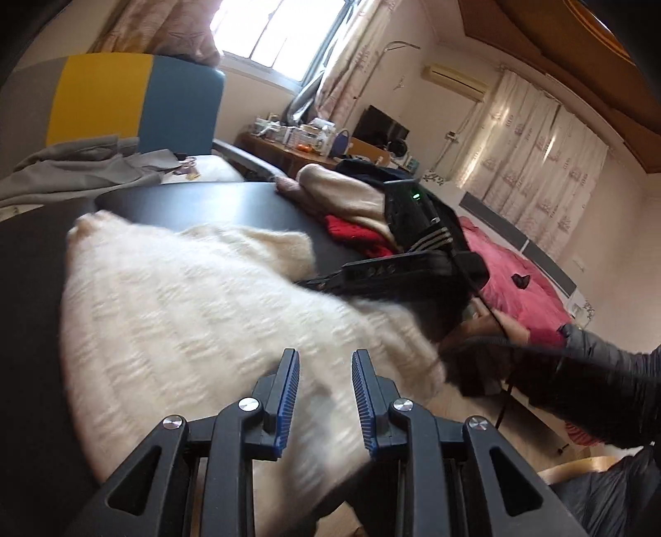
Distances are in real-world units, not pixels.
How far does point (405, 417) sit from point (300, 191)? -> 575 mm
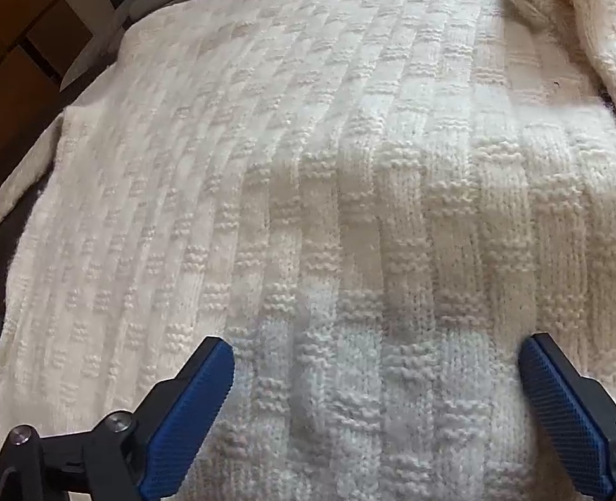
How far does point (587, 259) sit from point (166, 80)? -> 329 mm
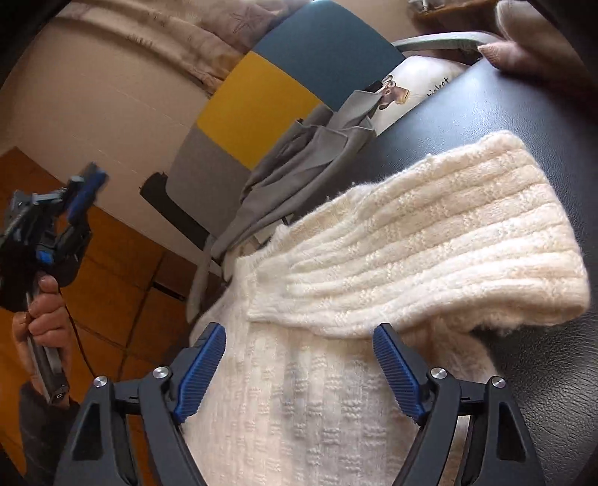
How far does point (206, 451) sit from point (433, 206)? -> 379 mm
